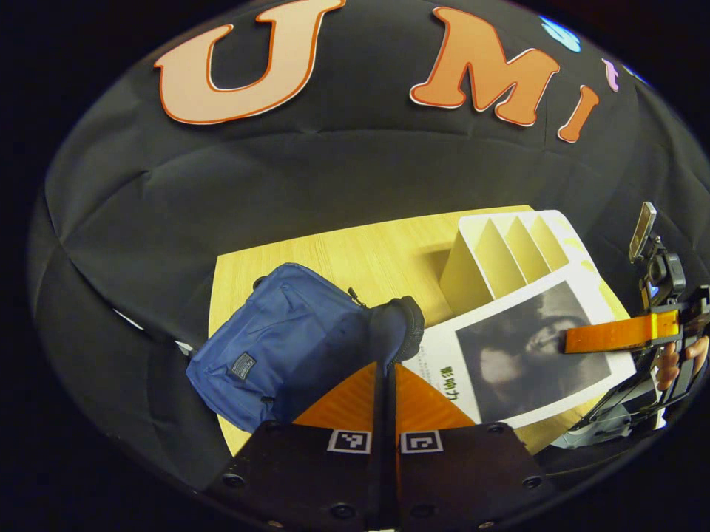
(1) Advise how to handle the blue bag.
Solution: Grip the fabric firmly and lift slowly.
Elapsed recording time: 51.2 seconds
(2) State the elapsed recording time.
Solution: The elapsed recording time is 51.2 seconds.
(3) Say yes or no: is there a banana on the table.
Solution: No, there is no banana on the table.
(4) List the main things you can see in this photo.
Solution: There is a blue bag, a white slotted rack, and a white book or print with a dark portrait on a wooden table, with gripper parts in front and large letters on a black backdrop.
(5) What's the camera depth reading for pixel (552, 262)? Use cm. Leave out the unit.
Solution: 40.9
